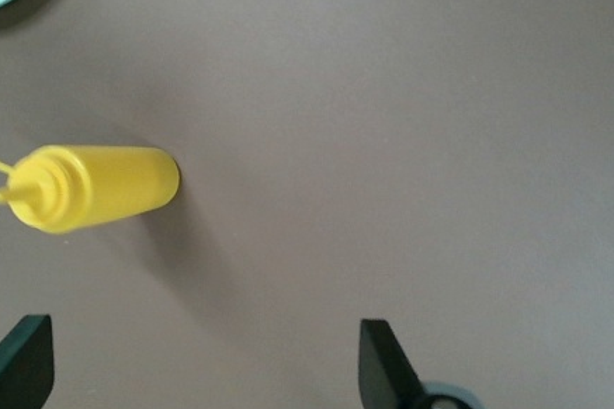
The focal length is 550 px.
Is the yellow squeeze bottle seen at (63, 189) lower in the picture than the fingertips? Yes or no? no
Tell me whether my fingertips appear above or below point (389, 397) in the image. above
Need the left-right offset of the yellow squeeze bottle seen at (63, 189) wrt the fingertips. 84 mm left
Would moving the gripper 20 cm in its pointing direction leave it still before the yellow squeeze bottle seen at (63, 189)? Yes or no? no
